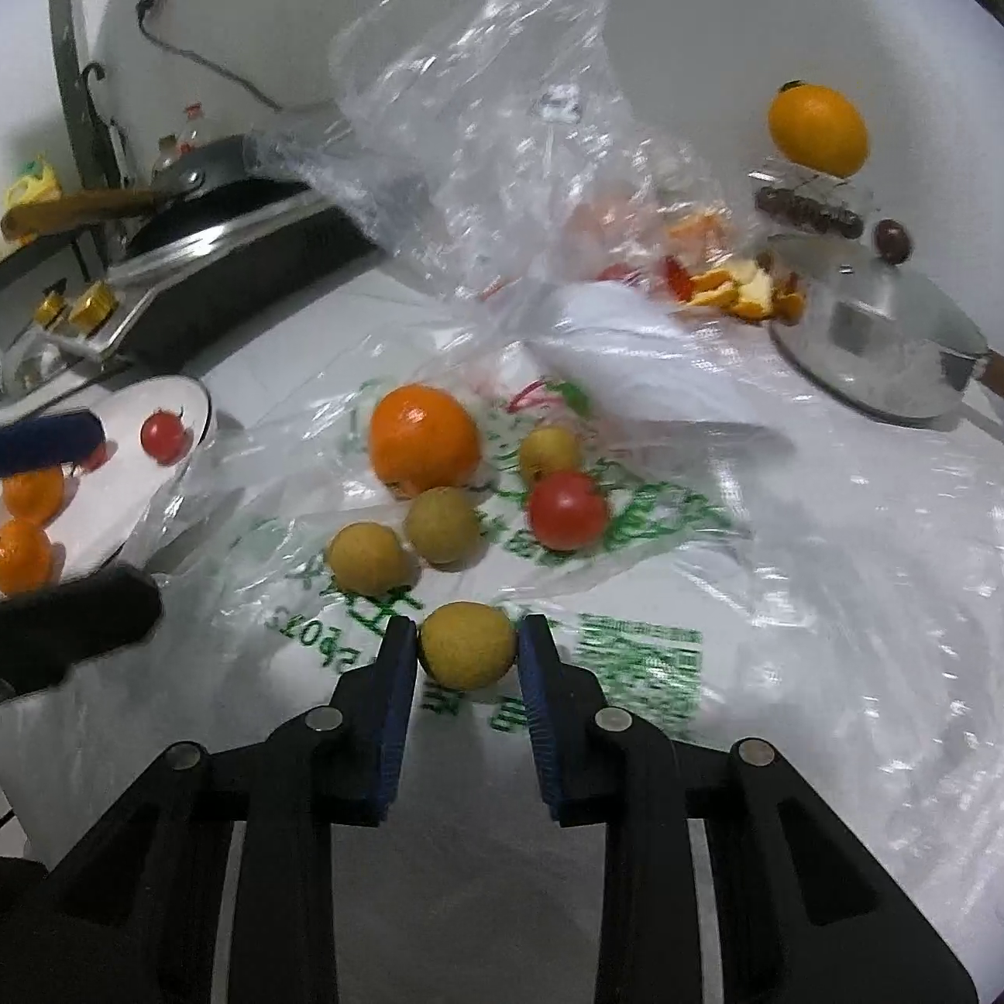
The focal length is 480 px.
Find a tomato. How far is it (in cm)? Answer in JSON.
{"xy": [569, 512], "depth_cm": 15.3}
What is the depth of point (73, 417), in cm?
11.5
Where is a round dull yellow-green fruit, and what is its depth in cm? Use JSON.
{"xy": [465, 638], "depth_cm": 11.3}
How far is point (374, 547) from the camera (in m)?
0.150
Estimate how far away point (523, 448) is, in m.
0.177
